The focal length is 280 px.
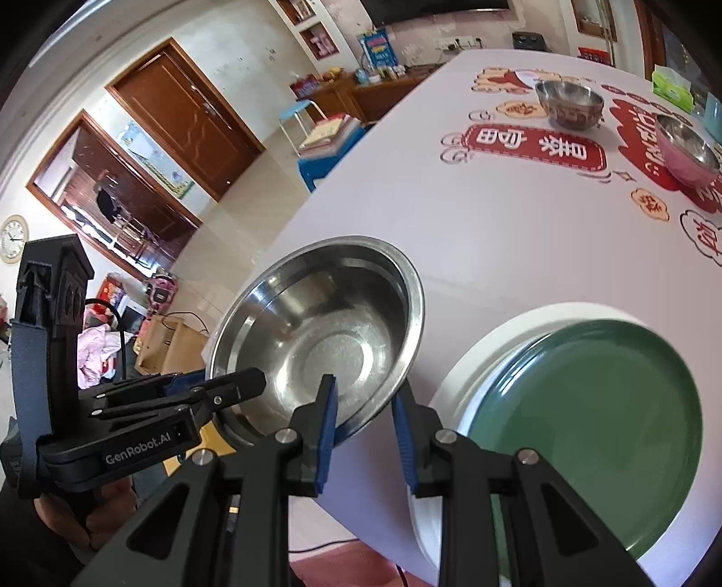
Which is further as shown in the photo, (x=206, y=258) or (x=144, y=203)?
(x=144, y=203)

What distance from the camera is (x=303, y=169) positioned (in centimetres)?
114.2

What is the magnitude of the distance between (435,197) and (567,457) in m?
0.279

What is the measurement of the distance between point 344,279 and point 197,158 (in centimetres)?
333.9

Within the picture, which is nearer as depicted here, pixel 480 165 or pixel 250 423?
pixel 250 423

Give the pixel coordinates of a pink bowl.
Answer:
[688,152]

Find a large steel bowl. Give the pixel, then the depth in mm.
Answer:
[316,329], 202 mm

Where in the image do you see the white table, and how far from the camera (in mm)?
(497, 234), 237 mm

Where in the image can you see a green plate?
(588, 429)

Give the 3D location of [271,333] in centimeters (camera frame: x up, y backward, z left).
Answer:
(-3.0, -20.5, 6.9)

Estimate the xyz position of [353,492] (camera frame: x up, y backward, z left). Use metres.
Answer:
(-0.153, -0.175, 0.006)

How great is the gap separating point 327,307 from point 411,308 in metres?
0.088

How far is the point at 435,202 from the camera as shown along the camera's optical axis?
0.954 ft

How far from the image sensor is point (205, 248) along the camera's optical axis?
229.4cm

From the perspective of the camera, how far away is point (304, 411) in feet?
0.316

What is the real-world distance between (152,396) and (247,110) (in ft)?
11.772

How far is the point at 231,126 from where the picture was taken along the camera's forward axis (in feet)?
8.685

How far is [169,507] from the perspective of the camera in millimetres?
43

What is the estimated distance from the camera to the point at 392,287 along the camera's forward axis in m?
0.166

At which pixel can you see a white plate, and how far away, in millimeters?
(475, 361), 172 millimeters

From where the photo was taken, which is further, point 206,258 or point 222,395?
point 206,258

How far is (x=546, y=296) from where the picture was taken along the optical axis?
0.189 metres

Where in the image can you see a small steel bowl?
[570,105]
